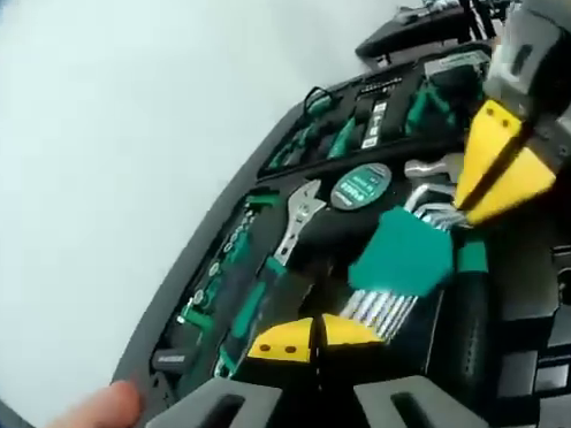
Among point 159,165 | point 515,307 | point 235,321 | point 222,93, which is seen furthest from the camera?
point 222,93

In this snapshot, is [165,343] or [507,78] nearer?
[507,78]

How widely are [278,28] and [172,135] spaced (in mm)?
569

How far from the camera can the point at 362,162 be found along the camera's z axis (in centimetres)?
21.4

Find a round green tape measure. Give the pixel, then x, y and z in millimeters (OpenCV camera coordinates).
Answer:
(359,184), at (60, -24, 192)

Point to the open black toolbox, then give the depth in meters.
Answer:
(213, 244), 0.297 meters

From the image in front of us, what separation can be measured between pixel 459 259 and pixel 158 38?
68.9cm

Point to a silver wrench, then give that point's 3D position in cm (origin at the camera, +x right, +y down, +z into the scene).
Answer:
[301,216], at (1.4, 0.3, 21.6)

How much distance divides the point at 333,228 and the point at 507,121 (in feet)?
0.451

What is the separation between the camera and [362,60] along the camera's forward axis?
3.484 feet

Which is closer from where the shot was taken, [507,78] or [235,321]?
[507,78]

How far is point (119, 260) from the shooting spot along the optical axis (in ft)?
1.278

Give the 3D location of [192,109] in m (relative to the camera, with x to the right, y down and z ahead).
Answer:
(-0.225, -0.239, 0.507)

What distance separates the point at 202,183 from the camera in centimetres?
52.7

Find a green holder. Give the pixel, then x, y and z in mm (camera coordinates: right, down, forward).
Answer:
[403, 257], at (60, 22, 112)

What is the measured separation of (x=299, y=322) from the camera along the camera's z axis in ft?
0.319

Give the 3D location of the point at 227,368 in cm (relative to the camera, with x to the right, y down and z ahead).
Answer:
(-4.5, 10.8, 14.4)

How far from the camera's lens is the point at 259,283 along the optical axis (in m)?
0.187

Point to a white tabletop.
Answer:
[121, 108]

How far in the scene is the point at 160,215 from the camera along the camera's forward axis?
1.501 ft

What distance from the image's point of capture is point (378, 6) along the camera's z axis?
1.325m

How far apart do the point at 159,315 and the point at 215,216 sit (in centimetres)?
20.6
